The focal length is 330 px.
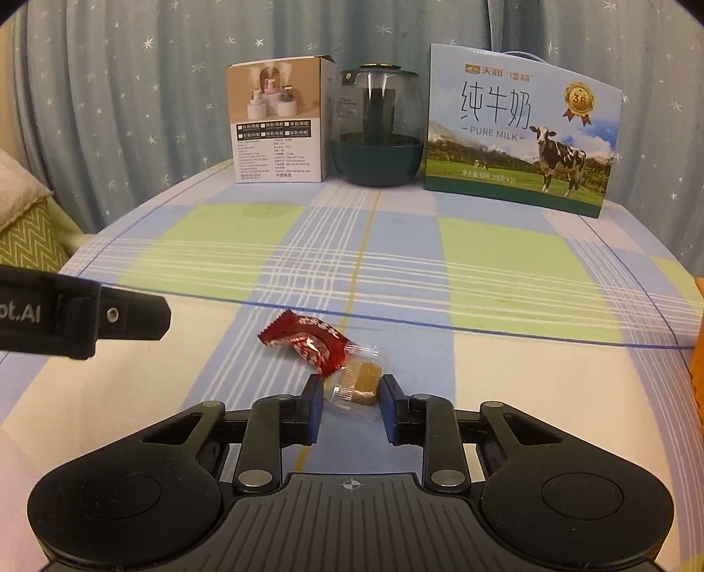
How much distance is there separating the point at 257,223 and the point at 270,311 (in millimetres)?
148

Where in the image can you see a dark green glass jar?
(379, 128)

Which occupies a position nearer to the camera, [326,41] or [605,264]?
[605,264]

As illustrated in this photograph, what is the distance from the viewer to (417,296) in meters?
0.233

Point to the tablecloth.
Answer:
(484, 264)

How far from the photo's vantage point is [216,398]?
16.6 cm

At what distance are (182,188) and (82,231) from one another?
80.6 centimetres

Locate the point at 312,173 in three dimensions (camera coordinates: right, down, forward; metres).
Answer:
(-0.054, -0.180, 0.426)

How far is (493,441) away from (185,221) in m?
0.382

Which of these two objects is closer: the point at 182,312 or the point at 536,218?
the point at 182,312

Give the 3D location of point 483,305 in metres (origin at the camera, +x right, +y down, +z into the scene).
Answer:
(0.095, 0.001, 0.225)

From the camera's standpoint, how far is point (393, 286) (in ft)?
0.798

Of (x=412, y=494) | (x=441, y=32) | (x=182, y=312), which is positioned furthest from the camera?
(x=441, y=32)

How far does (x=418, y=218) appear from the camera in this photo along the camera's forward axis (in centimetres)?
33.6

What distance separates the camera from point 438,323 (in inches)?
8.33

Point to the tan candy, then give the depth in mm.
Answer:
(359, 381), 151 mm

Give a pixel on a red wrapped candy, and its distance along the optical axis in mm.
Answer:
(310, 341), 181 mm

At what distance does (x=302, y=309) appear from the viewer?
0.733 feet

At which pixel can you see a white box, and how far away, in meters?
[277,121], 0.386 meters

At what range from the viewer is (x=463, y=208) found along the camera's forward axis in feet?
1.189

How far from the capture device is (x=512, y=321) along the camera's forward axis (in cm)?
21.1

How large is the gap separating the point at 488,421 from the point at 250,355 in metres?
0.149

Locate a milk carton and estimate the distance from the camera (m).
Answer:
[519,132], 0.337 m
